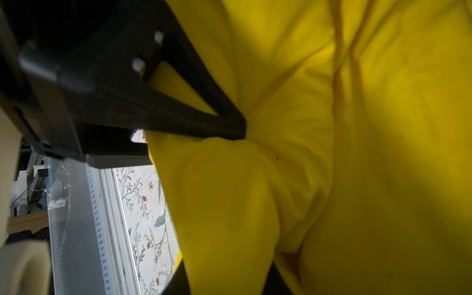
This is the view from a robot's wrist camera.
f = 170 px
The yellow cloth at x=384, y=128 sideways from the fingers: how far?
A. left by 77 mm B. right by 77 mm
B
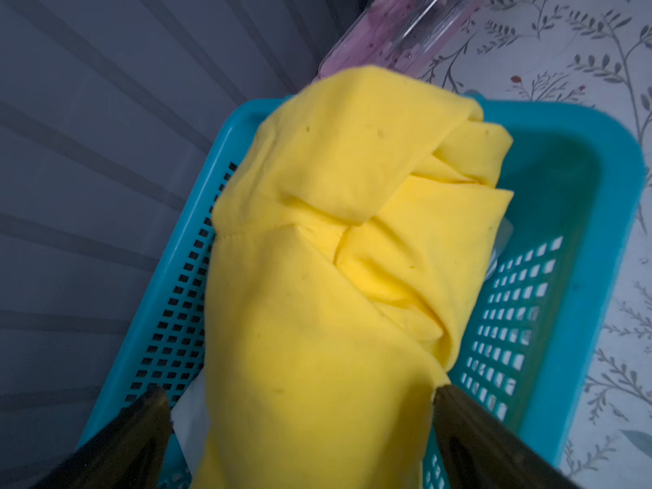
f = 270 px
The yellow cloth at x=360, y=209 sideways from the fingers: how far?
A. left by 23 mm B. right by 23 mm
B
